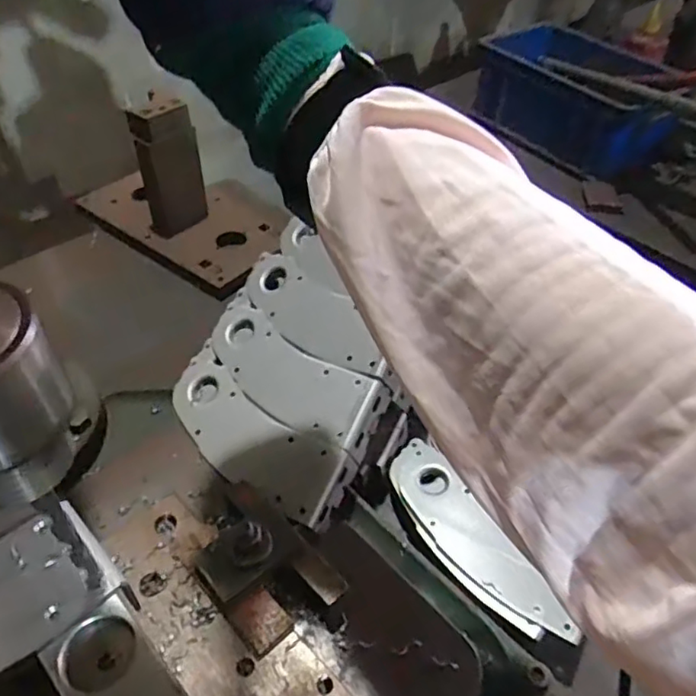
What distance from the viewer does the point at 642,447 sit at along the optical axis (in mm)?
179

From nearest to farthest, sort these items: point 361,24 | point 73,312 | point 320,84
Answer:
point 320,84 → point 73,312 → point 361,24

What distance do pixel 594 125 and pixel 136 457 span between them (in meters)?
0.787

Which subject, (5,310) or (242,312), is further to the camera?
(242,312)

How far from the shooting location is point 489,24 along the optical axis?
1715 mm

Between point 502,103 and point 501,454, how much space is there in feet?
3.161

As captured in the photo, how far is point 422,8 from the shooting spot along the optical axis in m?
1.475

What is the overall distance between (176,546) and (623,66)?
1.000 meters

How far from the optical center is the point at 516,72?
3.196 ft

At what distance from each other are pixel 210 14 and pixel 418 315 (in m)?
0.139

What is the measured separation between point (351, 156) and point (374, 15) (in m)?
1.379

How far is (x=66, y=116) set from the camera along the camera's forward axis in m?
1.108

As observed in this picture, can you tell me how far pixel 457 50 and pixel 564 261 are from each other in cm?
166.5

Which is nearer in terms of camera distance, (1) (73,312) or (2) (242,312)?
(2) (242,312)

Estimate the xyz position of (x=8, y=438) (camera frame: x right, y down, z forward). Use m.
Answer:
(-0.105, 0.028, 0.185)

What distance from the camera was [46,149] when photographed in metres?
1.123

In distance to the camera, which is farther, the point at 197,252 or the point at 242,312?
the point at 197,252

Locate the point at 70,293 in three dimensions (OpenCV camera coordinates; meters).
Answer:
(-0.326, -0.064, 0.708)

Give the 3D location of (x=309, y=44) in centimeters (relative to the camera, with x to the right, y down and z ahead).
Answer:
(-1.5, -11.5, 22.9)

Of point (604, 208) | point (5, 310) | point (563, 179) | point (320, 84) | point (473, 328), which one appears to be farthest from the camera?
point (563, 179)

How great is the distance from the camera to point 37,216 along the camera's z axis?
1120 mm

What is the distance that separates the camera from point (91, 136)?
1136 millimetres

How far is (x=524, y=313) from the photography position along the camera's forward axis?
193mm
